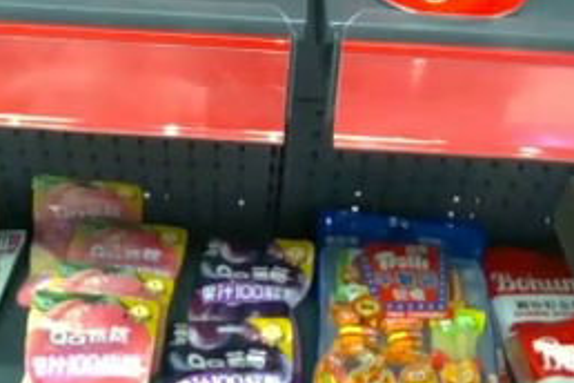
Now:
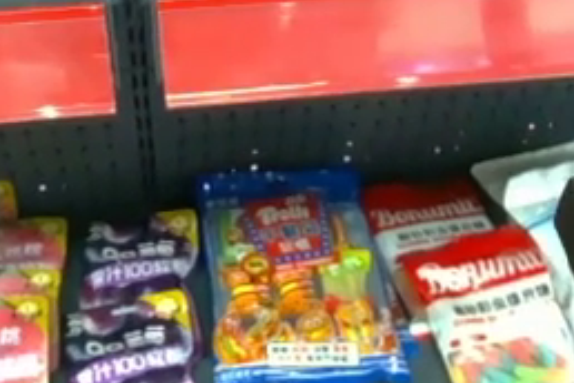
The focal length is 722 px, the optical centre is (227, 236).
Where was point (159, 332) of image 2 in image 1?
[260, 357]
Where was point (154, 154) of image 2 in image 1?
[283, 182]
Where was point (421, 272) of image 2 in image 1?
[537, 345]
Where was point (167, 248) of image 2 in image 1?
[281, 275]
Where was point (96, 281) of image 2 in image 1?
[207, 296]
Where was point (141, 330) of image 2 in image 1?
[243, 352]
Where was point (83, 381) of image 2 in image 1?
out of view
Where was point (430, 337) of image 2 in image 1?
out of view
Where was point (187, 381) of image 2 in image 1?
out of view
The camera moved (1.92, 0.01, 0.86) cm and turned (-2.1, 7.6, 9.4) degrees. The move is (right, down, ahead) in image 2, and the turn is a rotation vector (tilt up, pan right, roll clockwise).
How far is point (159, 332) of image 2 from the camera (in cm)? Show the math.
Same point in image 1: (260, 357)
Lens distortion: small
With the camera's turn undone = (260, 357) rotated by (2.1, -7.6, -9.4) degrees = (182, 331)
Parallax in x = 182 - 159 = 23 px
Pixels from centre = 182 - 227 = -45 px
Depth = (focal length × move right - pixels from centre × move ahead) / parallax = (722 × 1.92 - (-45) × 0.86) / 23 = (1386.24 - (-38.7)) / 23 = 1424.94 / 23 = 62.0 cm
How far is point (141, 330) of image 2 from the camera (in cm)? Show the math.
Same point in image 1: (243, 352)
Lens distortion: small
With the camera's turn undone = (243, 352) rotated by (2.1, -7.6, -9.4) degrees = (164, 329)
Parallax in x = 164 - 141 = 23 px
Pixels from centre = 164 - 227 = -63 px
Depth = (focal length × move right - pixels from centre × move ahead) / parallax = (722 × 1.92 - (-63) × 0.86) / 23 = (1386.24 - (-54.18)) / 23 = 1440.42 / 23 = 62.6 cm
